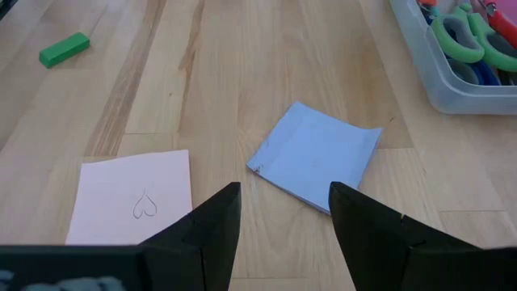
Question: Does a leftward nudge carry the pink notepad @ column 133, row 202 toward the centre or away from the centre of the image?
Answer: Away from the centre.

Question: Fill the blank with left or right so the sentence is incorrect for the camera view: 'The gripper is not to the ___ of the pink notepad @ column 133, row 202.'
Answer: Right.

